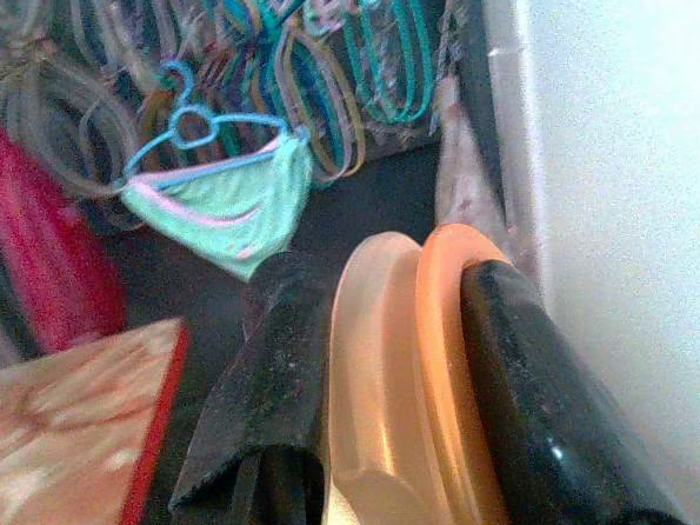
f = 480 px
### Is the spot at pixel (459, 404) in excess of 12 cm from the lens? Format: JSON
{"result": false}

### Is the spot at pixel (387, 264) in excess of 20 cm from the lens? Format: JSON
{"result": false}

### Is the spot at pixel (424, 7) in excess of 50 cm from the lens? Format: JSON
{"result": true}

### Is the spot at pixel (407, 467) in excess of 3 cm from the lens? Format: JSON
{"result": true}

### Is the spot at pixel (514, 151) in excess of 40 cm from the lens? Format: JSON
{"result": true}

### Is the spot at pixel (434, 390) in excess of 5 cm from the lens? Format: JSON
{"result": true}

